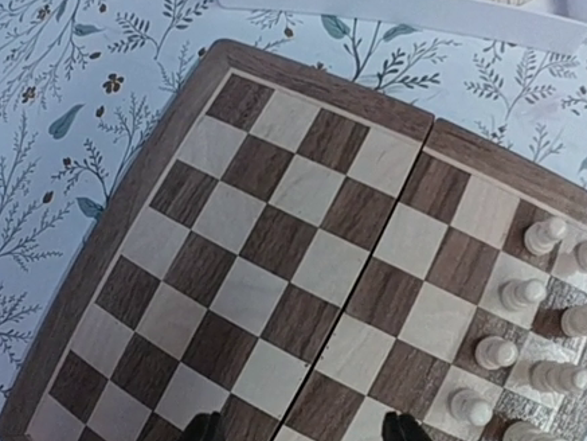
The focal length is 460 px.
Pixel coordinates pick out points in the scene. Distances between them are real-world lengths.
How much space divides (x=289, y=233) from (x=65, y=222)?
15.5cm

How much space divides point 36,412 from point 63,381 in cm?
2.9

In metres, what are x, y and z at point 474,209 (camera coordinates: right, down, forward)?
(0.091, -0.005, 0.219)

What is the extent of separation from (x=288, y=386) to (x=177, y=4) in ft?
0.91

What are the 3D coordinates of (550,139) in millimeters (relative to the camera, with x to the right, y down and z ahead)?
(158, -49, 249)

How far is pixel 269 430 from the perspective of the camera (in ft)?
0.67

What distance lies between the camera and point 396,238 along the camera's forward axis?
0.22 meters

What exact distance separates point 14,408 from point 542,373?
0.937 ft

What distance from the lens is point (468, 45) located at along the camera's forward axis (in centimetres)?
27.4

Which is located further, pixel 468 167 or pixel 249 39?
pixel 249 39

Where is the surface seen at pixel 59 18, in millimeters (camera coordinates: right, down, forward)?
(-202, -171, 332)

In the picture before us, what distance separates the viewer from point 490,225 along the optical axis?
216 mm

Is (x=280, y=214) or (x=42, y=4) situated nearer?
(x=280, y=214)

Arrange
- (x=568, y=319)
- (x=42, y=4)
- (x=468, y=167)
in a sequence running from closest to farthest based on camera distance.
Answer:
(x=568, y=319)
(x=468, y=167)
(x=42, y=4)

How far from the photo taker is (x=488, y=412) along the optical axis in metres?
0.17

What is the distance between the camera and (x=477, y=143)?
22.8cm

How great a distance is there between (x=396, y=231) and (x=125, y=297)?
0.474 feet

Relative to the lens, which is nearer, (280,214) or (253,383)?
(253,383)

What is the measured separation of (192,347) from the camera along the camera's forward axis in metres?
0.22

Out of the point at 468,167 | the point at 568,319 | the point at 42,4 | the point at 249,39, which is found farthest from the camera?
the point at 42,4

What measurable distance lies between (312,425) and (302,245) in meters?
0.09

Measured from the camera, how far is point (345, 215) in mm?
227

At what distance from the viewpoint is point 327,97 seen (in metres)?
0.25
